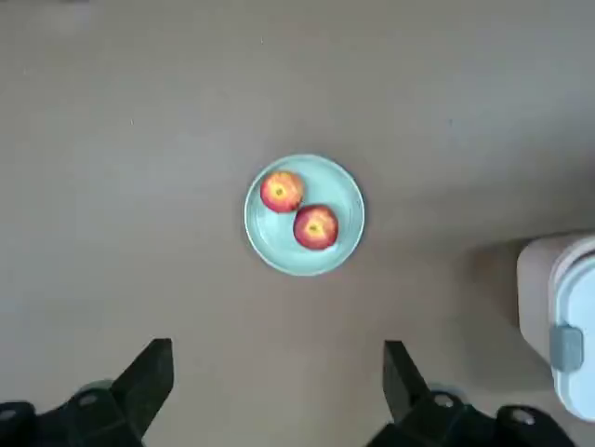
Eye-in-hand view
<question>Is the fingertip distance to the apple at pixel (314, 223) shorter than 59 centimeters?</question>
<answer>yep</answer>
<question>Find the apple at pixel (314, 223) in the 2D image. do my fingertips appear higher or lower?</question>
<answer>lower</answer>
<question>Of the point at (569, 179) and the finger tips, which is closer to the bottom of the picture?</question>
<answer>the finger tips</answer>
